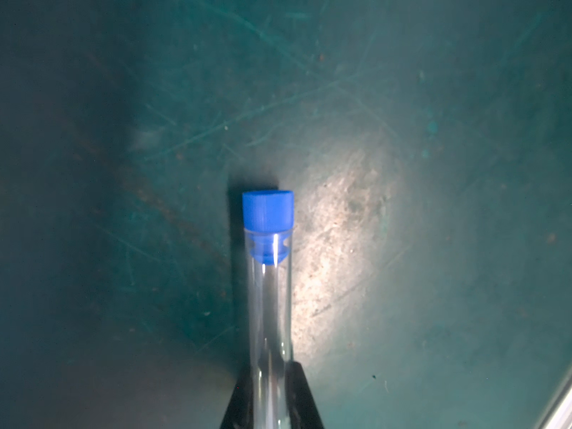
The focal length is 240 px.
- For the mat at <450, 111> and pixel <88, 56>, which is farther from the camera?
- The mat at <450, 111>.
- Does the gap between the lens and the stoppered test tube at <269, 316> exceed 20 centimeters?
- No.
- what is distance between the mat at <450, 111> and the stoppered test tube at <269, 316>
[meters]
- Roughly 0.091 meters.
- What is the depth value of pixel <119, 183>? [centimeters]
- Roughly 6.8 centimeters.
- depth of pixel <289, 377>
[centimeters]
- Roughly 8.2 centimeters.
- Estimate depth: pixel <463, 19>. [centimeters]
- Roughly 8.1 centimeters.
